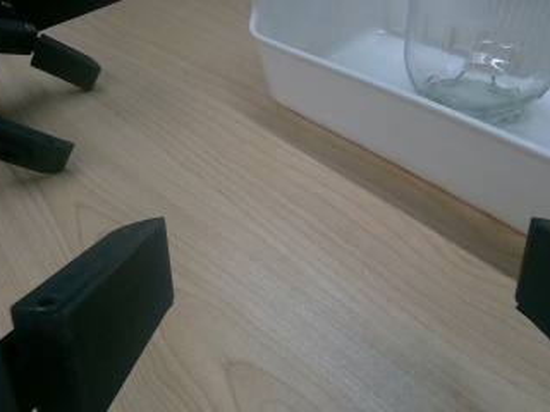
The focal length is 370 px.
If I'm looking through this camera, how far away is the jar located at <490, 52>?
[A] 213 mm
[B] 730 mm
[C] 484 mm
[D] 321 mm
[A]
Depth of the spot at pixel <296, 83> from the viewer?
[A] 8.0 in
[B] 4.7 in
[A]
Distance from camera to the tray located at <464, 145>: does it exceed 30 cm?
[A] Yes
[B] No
[B]
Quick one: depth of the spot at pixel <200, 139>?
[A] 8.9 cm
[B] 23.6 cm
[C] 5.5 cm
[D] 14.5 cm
[B]
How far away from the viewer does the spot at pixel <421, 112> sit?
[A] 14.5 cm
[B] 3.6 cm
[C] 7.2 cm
[A]
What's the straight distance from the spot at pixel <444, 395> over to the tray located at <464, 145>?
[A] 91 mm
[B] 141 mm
[A]
